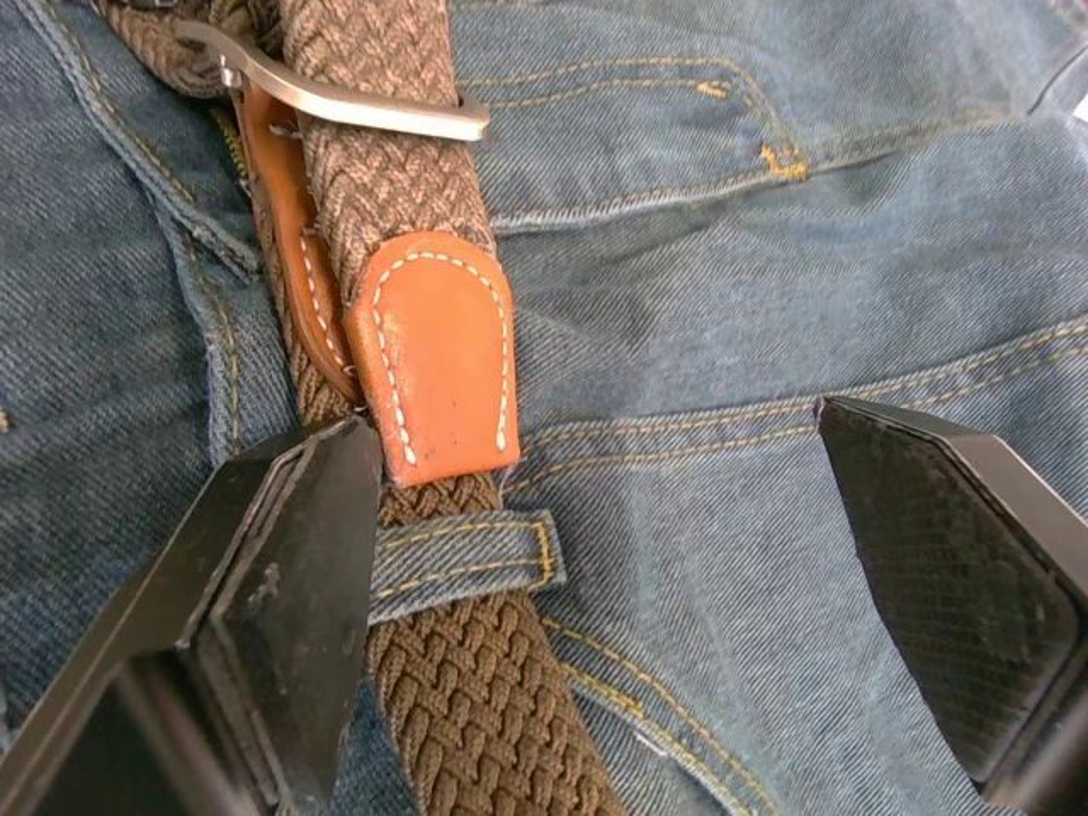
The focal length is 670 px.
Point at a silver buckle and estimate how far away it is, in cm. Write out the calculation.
Position in the image: (334, 102)
Edge pixels: (218, 59), (485, 132)
Apparent span = sqrt((485 - 218)**2 + (132 - 59)**2) = 277 px
Real span ~ 4.3 cm
Depth = focal length * real span / apparent span = 670 * 4.3 / 277 = 10.4 cm
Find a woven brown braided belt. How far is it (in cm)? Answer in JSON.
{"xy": [488, 735], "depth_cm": 9.2}
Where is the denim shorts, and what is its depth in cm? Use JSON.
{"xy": [769, 204], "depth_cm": 18.4}
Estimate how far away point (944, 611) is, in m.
0.07
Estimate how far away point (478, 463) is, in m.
0.11
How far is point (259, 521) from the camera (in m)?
0.07
